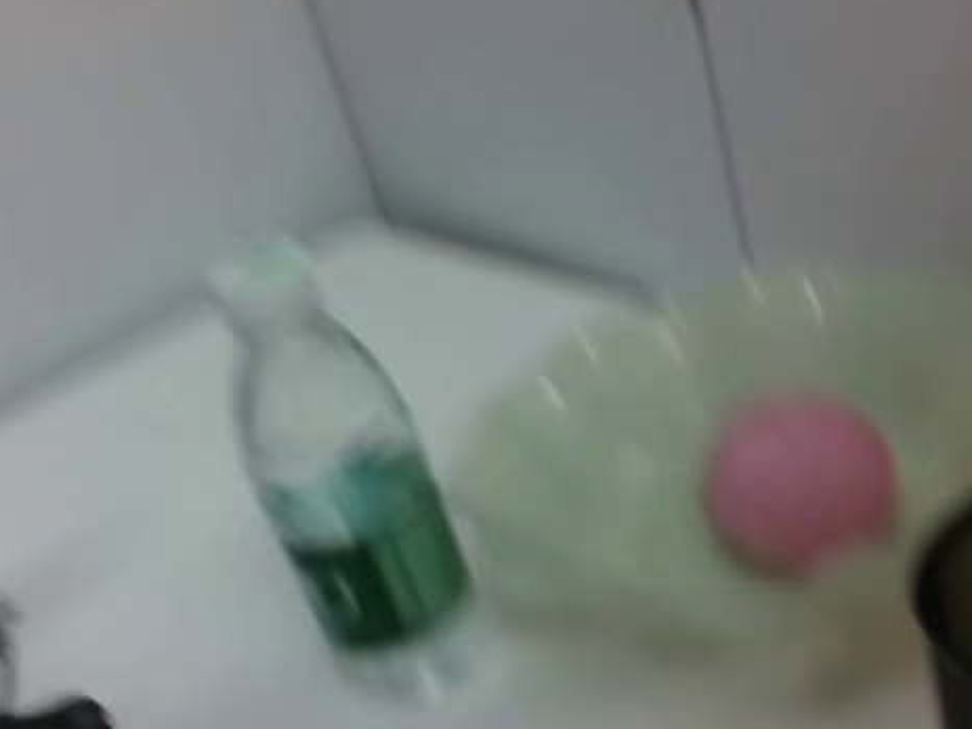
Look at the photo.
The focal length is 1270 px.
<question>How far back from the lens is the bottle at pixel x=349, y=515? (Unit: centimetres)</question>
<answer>42.6</answer>
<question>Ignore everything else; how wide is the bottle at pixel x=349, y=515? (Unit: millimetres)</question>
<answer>59</answer>
